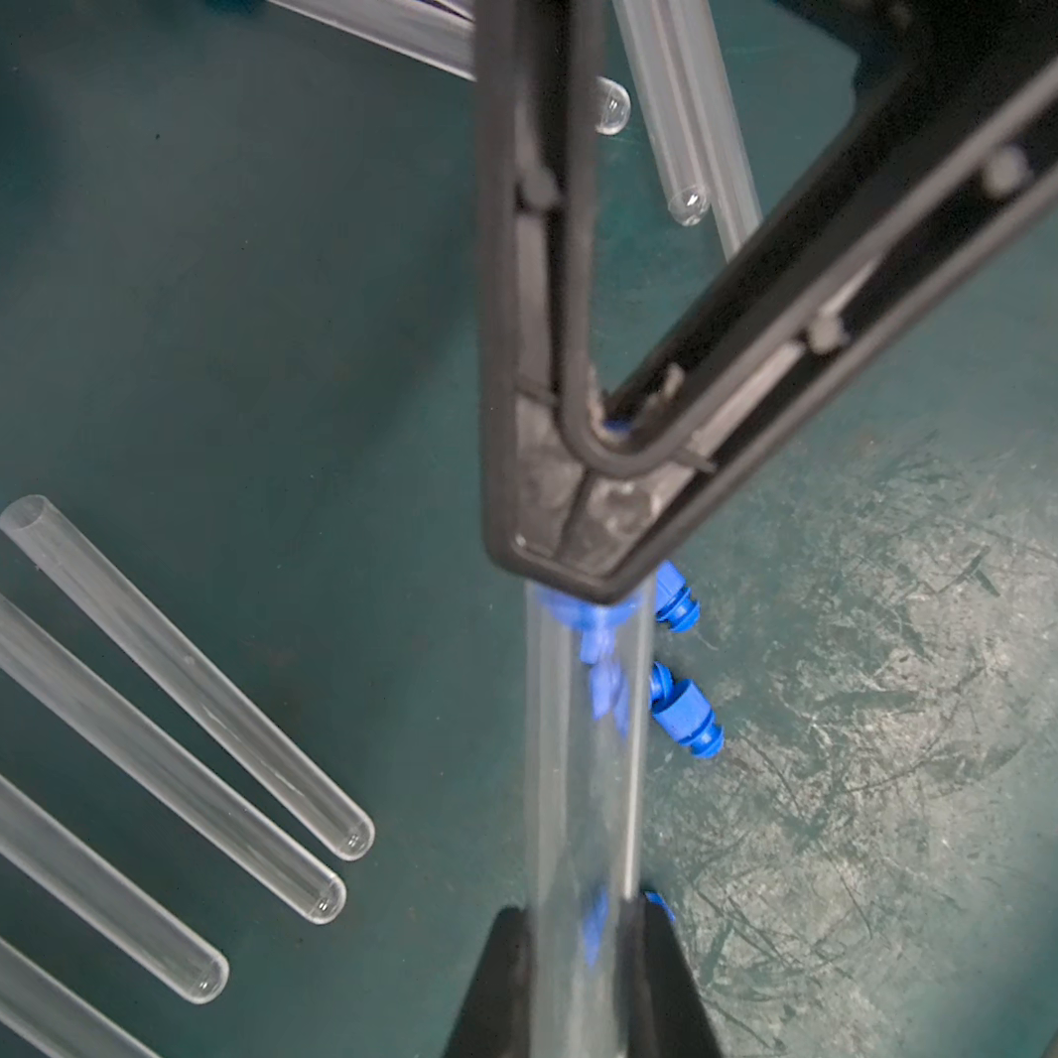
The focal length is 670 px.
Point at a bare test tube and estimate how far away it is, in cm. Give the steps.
Pixel: (34, 523)
Endpoints: (12, 503), (365, 851)
Size in pixels = √((365 − 12)² + (851 − 503)²) = 496 px
Real size ≈ 15.6 cm
Distance = focal length × real size / size in pixels = 670 × 15.6 / 496 = 21.1 cm
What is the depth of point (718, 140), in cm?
21.6
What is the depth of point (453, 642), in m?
0.212
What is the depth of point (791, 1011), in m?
0.206
